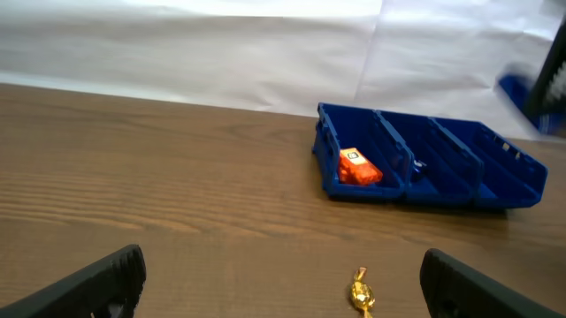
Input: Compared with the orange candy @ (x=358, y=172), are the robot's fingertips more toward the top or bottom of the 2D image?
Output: bottom
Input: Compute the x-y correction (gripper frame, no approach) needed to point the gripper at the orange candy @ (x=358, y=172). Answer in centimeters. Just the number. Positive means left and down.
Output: (-9.2, 11.4)
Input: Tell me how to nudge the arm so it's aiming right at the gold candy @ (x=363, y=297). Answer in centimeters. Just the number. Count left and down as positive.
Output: (-7.2, 15.7)
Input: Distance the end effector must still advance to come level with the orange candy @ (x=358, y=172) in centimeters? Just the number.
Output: 27.3
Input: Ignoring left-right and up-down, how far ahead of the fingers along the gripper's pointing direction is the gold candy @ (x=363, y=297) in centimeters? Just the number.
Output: 11.3
